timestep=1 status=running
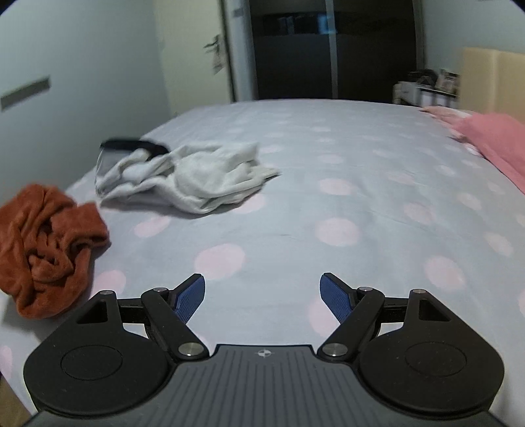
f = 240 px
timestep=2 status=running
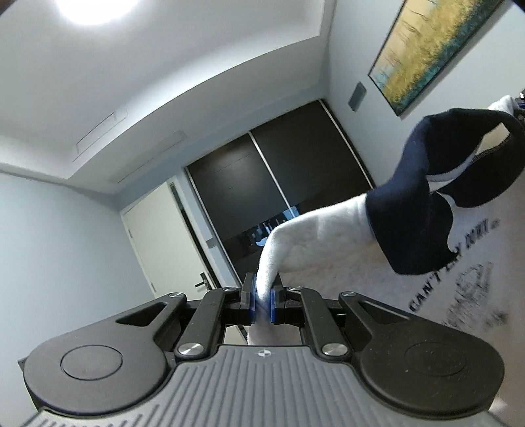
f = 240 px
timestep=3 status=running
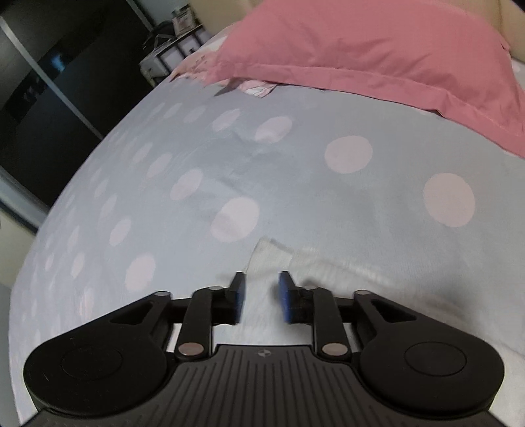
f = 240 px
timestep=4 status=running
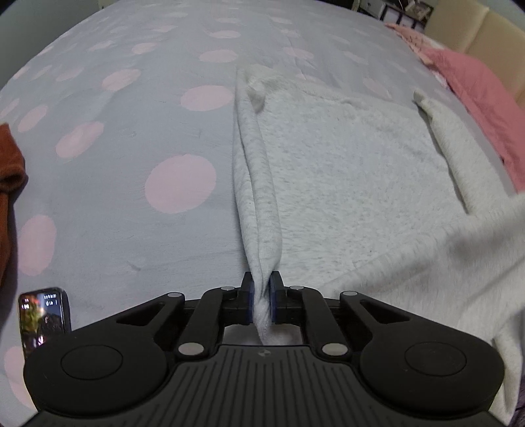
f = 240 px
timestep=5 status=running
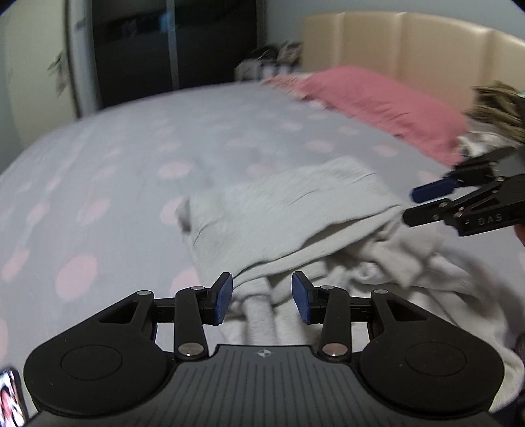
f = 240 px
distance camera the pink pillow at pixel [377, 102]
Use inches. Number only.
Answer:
28.0
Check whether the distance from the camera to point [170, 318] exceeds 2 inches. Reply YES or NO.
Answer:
YES
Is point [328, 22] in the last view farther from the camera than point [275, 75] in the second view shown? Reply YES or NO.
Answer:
NO
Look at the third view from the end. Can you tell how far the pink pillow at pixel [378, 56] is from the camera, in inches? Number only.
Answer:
11.9
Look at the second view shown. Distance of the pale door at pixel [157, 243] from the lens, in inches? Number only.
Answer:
96.8
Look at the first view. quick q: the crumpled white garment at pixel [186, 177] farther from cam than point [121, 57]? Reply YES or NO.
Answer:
NO
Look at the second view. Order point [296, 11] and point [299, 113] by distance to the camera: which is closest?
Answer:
point [296, 11]
